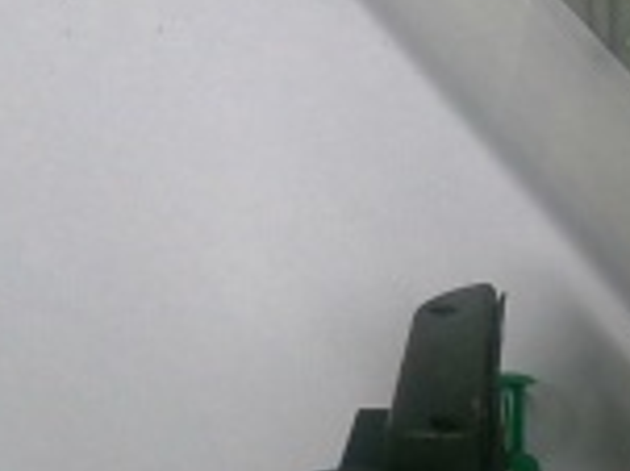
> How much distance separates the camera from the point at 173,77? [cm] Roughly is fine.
14 cm, roughly.
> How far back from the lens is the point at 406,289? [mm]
124 mm.
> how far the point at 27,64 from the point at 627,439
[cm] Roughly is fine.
10 cm
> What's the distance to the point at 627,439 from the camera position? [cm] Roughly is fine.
11 cm from the camera.
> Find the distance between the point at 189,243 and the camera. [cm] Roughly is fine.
It's 13 cm away.
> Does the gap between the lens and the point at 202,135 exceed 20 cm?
No
